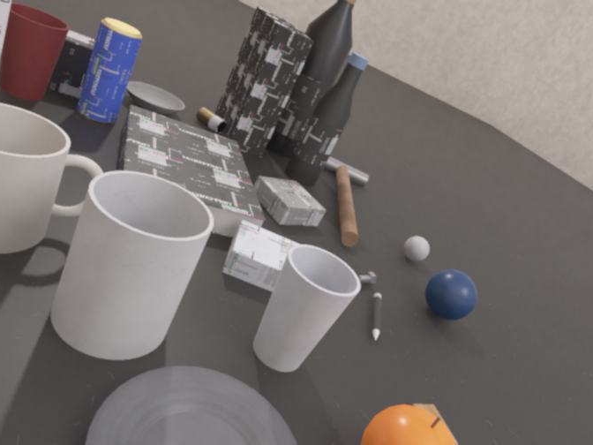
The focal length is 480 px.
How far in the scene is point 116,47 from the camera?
0.639m

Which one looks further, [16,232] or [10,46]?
[10,46]

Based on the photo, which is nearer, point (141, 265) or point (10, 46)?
point (141, 265)

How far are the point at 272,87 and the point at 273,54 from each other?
2.14 inches

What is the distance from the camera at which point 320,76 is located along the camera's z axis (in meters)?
0.863

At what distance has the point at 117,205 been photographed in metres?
0.378

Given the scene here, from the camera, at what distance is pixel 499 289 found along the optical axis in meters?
0.840

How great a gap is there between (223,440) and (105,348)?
0.106 m

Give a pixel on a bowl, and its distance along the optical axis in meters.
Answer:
[153, 97], 0.864 meters

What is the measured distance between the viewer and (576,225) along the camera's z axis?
180.9 centimetres

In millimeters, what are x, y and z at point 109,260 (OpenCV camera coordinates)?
(-121, 25, 317)

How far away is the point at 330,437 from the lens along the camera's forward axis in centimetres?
38.1

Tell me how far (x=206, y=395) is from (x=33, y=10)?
57.5 cm

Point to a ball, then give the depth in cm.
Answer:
(416, 248), 74.8 cm

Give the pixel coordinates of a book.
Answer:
(192, 166)

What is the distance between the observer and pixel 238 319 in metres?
0.456

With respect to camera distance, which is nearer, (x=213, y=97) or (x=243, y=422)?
(x=243, y=422)

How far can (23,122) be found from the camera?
1.399 feet

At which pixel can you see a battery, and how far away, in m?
(211, 120), 0.864 m

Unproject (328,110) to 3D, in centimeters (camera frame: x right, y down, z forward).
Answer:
(5.3, -18.3, 78.8)

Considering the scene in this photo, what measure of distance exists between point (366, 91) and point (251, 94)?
1.728 metres
